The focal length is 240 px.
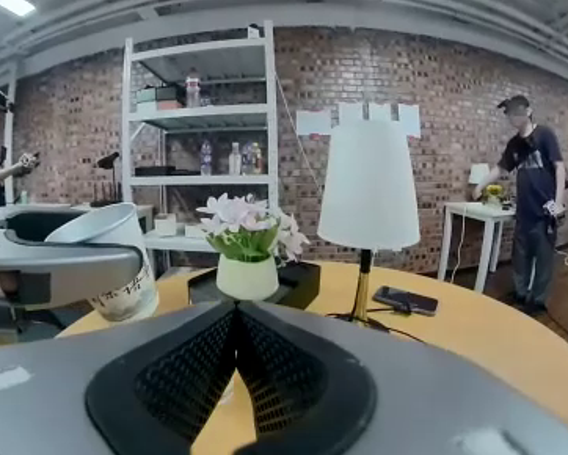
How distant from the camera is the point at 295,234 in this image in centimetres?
45.7

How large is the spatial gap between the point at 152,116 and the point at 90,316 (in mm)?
1224

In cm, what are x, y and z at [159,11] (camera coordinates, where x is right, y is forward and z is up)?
(-111.0, 146.5, 202.9)

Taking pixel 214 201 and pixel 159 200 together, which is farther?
pixel 159 200

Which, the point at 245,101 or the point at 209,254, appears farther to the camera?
the point at 209,254

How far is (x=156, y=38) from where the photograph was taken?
1.555 metres

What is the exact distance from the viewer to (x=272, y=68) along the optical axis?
1174 mm

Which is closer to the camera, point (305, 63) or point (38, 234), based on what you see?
point (38, 234)

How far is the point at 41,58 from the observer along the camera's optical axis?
141.4 cm

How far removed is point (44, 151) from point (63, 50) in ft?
3.919

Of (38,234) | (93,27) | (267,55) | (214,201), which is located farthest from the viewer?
(93,27)

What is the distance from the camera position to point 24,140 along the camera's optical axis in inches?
64.22

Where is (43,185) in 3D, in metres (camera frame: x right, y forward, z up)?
(-2.656, 1.789, 0.364)

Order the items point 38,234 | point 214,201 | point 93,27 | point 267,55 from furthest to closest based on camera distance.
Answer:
point 93,27, point 267,55, point 214,201, point 38,234

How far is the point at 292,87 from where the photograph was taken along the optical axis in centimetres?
177.0

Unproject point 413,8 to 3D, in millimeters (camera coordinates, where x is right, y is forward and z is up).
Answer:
(1393, 1648, 2030)

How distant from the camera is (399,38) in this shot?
5.664 feet

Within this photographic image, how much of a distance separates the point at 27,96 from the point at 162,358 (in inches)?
141.83

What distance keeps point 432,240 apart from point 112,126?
3244mm

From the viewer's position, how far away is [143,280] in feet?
0.511

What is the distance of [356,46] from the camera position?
5.647 feet

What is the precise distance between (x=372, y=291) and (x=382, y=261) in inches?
65.97

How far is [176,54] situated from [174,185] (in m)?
1.088
